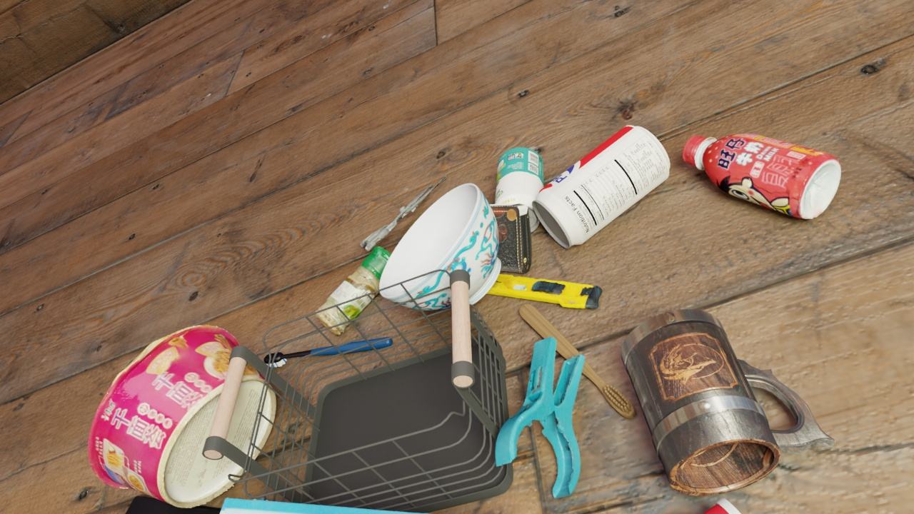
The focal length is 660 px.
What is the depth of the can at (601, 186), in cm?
67.6
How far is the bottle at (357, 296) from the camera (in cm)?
76.3
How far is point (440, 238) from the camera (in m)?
0.628
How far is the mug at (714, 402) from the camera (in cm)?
47.1
